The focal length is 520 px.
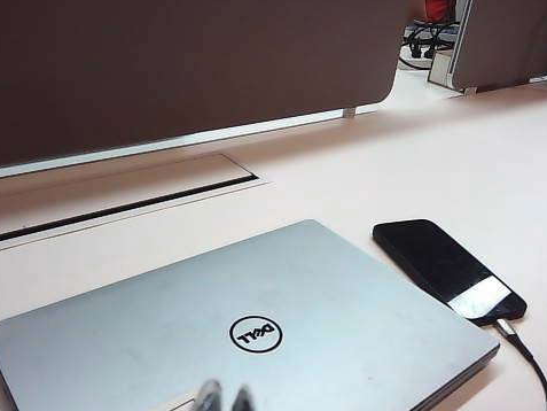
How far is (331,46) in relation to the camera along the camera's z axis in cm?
82.8

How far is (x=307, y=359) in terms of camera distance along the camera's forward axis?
0.380 m

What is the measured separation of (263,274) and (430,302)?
148 mm

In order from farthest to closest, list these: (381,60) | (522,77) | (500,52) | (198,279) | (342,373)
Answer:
(522,77), (500,52), (381,60), (198,279), (342,373)

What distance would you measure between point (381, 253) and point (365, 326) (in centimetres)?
14.9

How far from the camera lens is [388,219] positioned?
0.622m

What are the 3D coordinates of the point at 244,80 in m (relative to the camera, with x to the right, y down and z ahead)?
(-0.042, -0.182, 0.759)

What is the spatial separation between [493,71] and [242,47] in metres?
0.754

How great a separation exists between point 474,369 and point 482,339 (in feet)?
0.103

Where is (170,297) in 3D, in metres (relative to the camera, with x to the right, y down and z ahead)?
(-0.084, 0.075, 0.426)

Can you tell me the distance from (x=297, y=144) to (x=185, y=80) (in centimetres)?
20.7

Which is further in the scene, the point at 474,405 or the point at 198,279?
the point at 198,279

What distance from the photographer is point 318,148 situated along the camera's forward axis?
80.6cm

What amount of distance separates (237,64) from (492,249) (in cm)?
41.5

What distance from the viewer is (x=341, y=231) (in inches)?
23.07

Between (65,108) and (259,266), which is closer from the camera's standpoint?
(259,266)

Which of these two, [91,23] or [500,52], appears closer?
[91,23]

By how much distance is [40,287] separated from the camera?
0.452 m

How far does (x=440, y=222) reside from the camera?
628 mm

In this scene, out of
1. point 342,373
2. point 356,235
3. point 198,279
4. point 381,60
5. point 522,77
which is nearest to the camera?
point 342,373

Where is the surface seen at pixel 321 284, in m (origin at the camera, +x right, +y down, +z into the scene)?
(0.043, 0.070, 0.464)

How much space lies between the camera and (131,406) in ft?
1.080

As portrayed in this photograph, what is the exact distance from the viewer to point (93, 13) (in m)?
0.582
